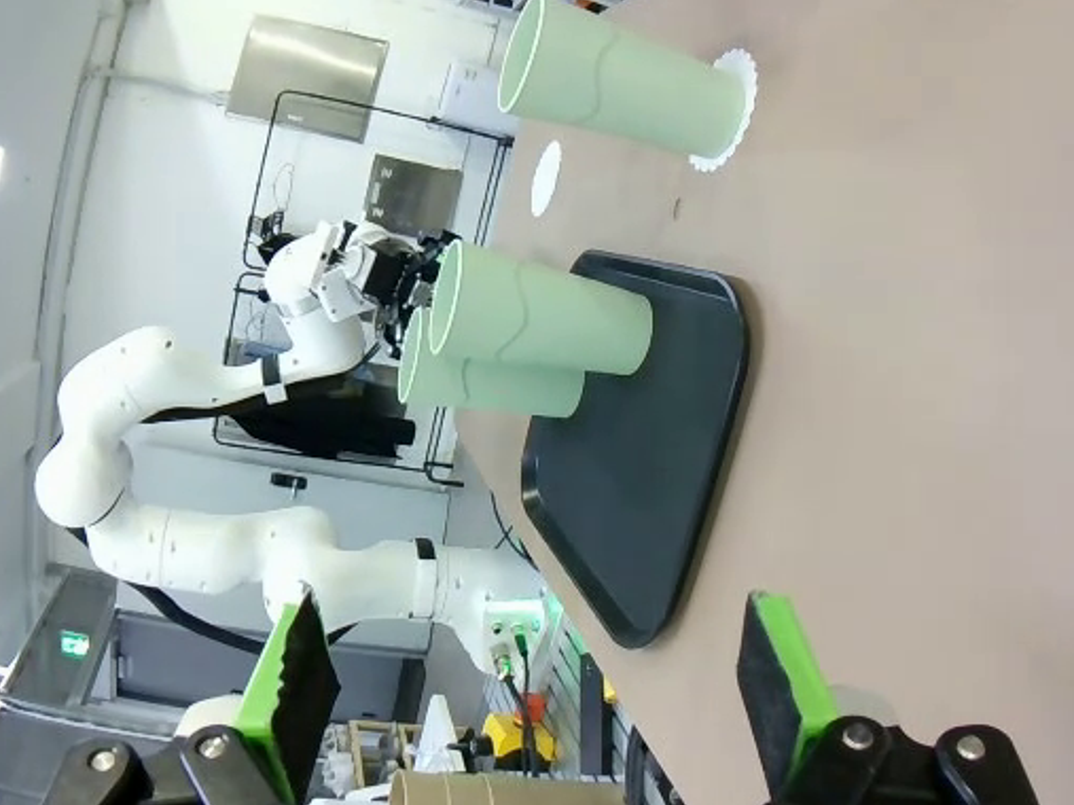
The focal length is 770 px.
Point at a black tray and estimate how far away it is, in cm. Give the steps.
Location: (621, 475)
Edge pixels: (585, 598), (674, 266)
Span in pixels = √((674 - 585)² + (598 - 266)²) = 344 px
True span ≈ 26.5 cm
Distance from the camera = focal length · true span / span in pixels = 770 · 26.5 / 344 = 59.3 cm
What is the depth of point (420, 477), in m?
4.47
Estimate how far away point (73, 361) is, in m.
3.81
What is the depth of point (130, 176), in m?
3.72
